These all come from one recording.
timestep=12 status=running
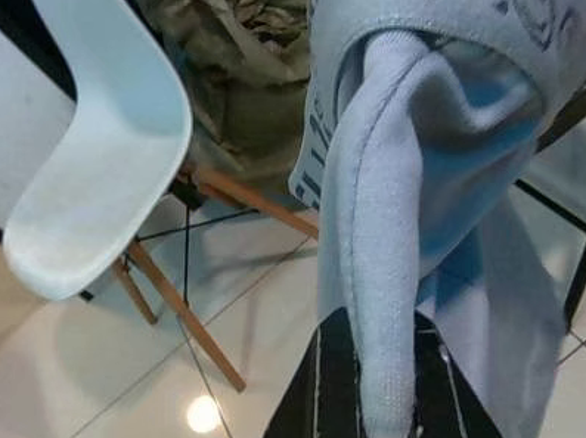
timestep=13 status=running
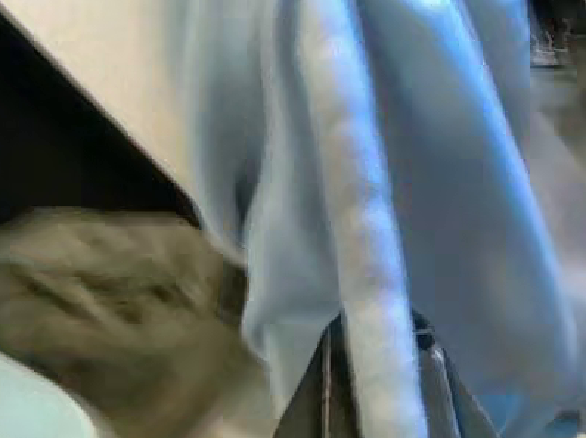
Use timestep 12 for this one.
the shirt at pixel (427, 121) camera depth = 106 mm
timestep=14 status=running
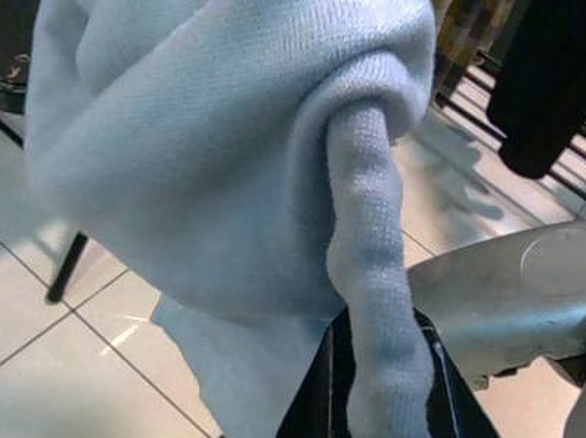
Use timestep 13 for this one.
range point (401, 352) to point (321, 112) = 34 mm
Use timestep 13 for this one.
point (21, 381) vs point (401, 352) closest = Point (401, 352)
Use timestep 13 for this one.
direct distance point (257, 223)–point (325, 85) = 49 mm
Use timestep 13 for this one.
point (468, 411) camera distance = 76 mm
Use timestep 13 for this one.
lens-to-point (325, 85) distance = 84 mm
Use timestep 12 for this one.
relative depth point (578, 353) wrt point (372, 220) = 760 mm
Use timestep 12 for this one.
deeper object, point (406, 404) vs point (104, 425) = Point (104, 425)
